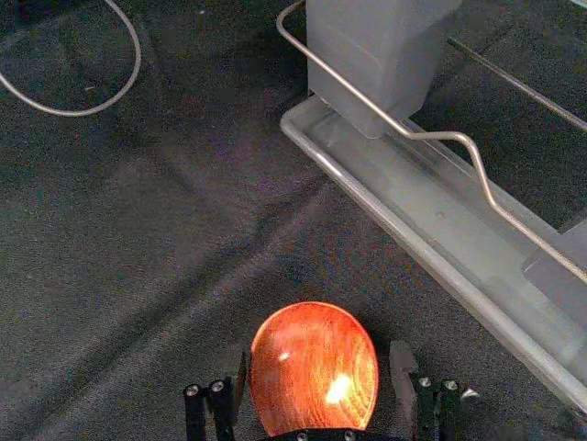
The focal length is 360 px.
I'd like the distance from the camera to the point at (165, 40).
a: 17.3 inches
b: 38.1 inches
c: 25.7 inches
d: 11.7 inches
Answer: d
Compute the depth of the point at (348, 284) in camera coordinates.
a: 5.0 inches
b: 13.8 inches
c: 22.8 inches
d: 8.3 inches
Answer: d
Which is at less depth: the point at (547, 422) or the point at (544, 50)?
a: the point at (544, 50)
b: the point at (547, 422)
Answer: b
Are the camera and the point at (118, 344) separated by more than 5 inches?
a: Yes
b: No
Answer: a
